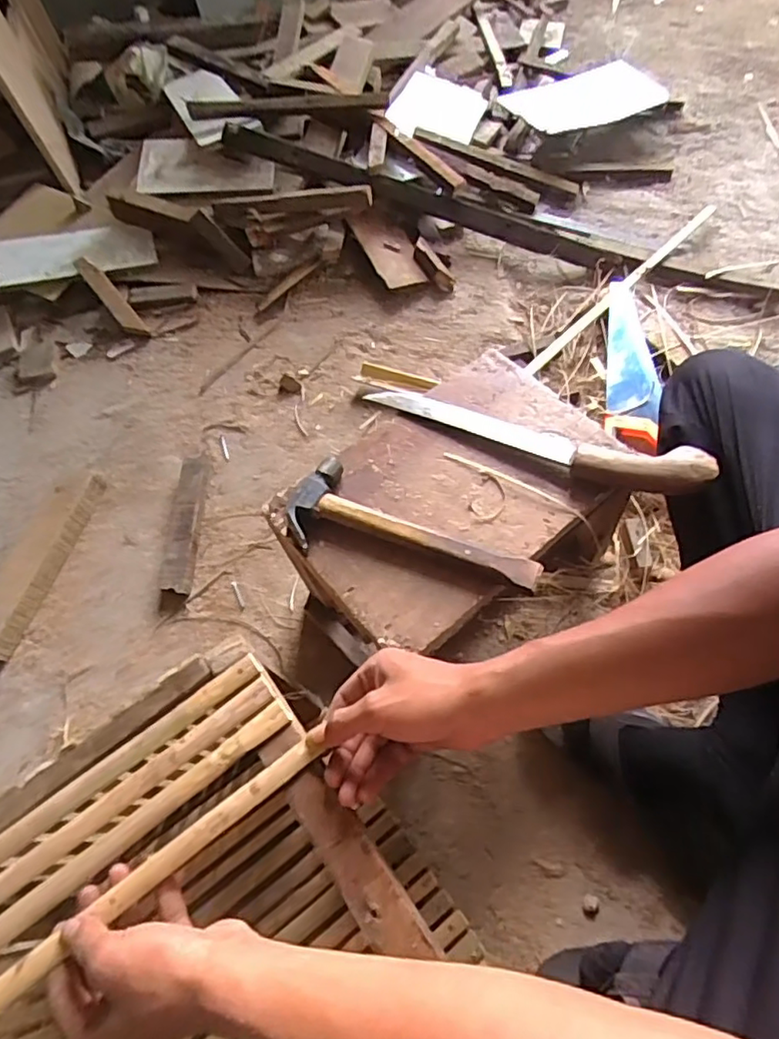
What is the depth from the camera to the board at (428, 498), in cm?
60.2
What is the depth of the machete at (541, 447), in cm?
61.9
